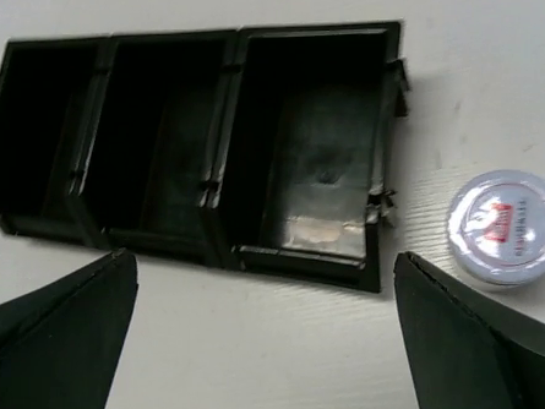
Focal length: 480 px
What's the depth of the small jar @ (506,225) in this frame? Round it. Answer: 25 cm, roughly.
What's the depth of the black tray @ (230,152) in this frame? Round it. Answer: 35 cm, roughly.
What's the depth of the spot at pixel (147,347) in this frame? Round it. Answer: 42 cm, roughly.
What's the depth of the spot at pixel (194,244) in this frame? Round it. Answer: 37 cm, roughly.
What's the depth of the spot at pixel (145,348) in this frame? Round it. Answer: 42 cm, roughly.
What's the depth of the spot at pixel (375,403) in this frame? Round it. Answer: 34 cm, roughly.
